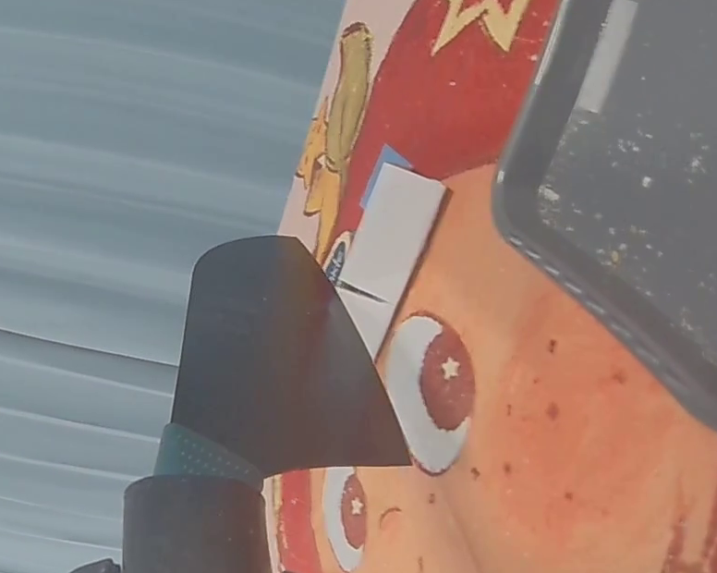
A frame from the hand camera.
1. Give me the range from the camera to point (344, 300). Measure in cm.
about 21.8 centimeters
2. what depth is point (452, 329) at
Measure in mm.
about 183 millimeters
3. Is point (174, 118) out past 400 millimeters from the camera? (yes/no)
yes
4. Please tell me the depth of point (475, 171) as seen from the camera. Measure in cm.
about 18.9 centimeters
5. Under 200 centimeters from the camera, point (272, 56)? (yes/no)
yes
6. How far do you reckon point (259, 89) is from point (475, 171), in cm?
about 76.3 centimeters
